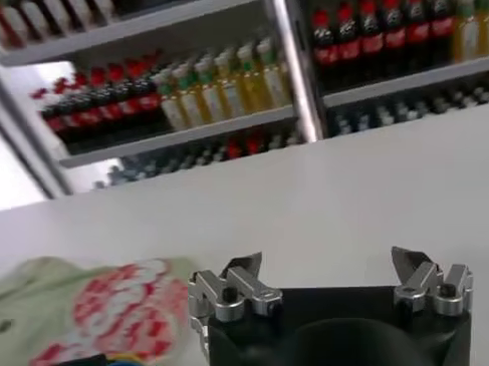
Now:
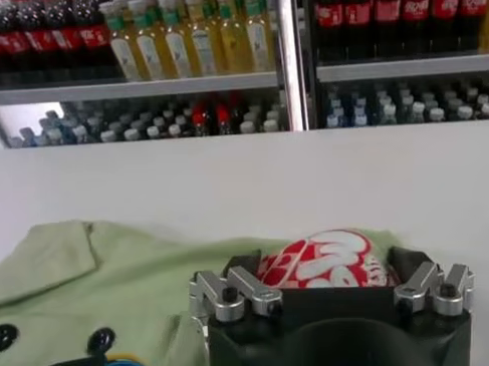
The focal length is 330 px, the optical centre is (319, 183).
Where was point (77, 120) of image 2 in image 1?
[137, 169]
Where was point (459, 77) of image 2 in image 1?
[444, 85]
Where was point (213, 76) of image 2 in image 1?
[241, 116]
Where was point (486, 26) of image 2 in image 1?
[454, 42]
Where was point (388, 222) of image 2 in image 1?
[373, 180]
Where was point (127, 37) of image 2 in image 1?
[173, 97]
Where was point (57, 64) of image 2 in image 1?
[123, 127]
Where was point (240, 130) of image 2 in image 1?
hidden
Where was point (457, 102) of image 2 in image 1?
[445, 105]
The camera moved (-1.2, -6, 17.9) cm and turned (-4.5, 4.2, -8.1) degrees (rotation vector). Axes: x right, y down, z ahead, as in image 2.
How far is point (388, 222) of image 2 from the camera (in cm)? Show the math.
Same point in image 1: (373, 180)
Lens distortion: small
Without the rotation = (373, 180) rotated by (4.5, -4.2, 8.1) degrees = (350, 160)
Parallax in y = 160 - 222 = -62 px
Pixels from centre = 160 - 183 = -23 px
Depth = (focal length · move down - pixels from centre · move ahead) / parallax = (330 · (-6) - (-23) · 17.9) / (-62) = (-1980 - (-411.7)) / (-62) = -1568.3 / (-62) = 25.3 cm
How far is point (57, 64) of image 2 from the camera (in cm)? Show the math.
Same point in image 1: (123, 127)
Lens distortion: small
Without the rotation = (123, 127) rotated by (4.5, -4.2, 8.1) degrees = (97, 66)
Parallax in x = 97 - 57 = 40 px
Pixels from centre = 97 - 319 = -222 px
Depth = (focal length · move right - pixels from centre · move ahead) / parallax = (330 · (-1.2) - (-222) · 17.9) / 40 = (-396 - (-3973.8)) / 40 = 3577.8 / 40 = 89.4 cm
